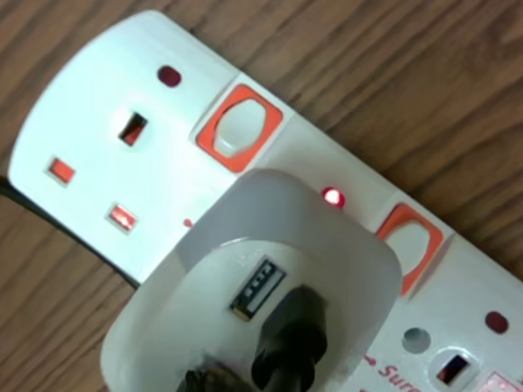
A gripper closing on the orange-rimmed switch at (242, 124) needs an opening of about 1.6cm.
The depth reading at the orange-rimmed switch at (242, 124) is 12.8cm.
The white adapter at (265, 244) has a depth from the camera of 9.6cm.
